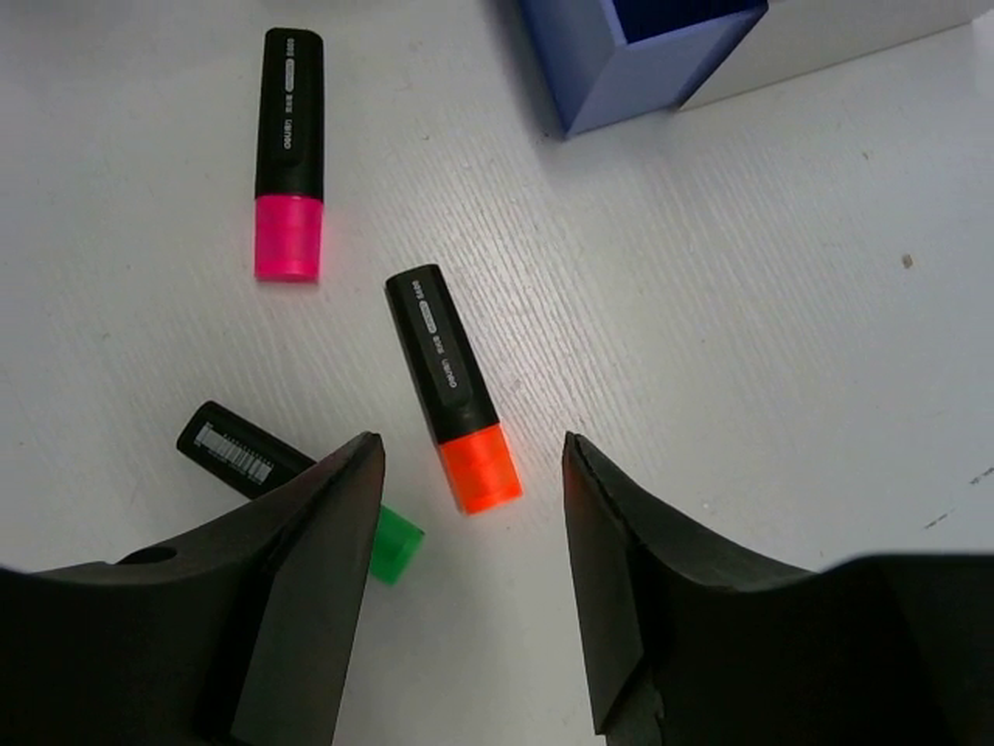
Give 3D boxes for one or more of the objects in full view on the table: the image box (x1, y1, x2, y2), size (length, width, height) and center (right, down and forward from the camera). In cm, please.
- pink black highlighter: [255, 28, 325, 283]; [10.6, 2.6, 1.6]; [-8.5, -9.0, 25.4] cm
- orange black highlighter: [387, 264, 522, 514]; [10.3, 2.7, 1.6]; [-1.9, 0.6, 25.8] cm

